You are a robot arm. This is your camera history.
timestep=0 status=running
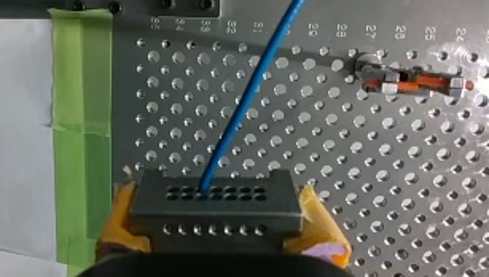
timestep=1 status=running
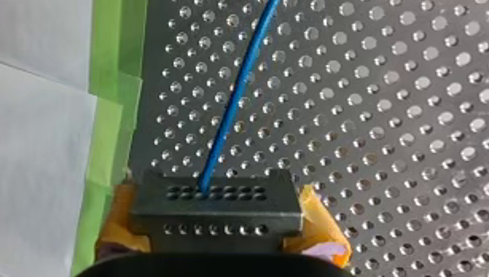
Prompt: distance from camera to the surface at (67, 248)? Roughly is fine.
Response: About 0.47 metres.

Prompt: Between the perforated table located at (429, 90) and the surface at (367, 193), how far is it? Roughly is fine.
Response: About 0.09 metres.

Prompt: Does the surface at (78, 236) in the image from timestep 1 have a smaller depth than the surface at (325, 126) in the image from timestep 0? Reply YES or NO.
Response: NO.

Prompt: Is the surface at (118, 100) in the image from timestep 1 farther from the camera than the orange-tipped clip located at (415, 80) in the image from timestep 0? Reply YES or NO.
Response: YES.

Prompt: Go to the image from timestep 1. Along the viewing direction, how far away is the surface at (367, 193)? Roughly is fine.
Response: About 0.36 metres.

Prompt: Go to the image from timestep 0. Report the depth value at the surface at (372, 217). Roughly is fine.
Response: About 0.38 metres.

